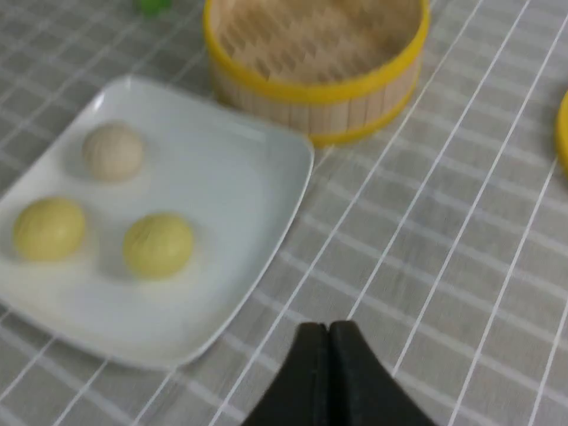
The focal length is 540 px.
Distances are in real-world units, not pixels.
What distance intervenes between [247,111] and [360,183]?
0.131m

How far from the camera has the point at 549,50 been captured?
1.953 feet

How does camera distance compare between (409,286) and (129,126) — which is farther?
(129,126)

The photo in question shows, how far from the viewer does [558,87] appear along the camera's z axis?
56.3 cm

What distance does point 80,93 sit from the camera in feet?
1.938

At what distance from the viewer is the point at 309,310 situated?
42.7 centimetres

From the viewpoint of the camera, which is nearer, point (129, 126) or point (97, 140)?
point (97, 140)

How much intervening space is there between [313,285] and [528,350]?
17.1 cm

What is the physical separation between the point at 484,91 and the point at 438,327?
280 mm

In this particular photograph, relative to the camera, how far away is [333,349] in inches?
3.88

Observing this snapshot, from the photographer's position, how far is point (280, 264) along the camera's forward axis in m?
0.454

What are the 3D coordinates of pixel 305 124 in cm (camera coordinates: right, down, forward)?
(2.1, -8.4, 51.0)

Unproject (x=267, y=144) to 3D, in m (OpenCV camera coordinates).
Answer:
(-0.015, -0.066, 0.513)

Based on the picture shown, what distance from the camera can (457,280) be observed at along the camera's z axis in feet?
1.435

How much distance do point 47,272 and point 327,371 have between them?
1.357ft

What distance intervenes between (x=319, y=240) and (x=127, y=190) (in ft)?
0.601

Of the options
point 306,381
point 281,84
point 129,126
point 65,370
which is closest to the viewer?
point 306,381

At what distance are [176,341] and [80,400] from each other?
0.077m

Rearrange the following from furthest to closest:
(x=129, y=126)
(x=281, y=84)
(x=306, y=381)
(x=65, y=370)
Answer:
(x=129, y=126)
(x=281, y=84)
(x=65, y=370)
(x=306, y=381)

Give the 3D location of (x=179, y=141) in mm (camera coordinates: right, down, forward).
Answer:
(-101, -69, 527)

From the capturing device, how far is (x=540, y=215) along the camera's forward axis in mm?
472

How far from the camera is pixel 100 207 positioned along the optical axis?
48.9 cm

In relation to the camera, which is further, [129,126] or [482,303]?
[129,126]
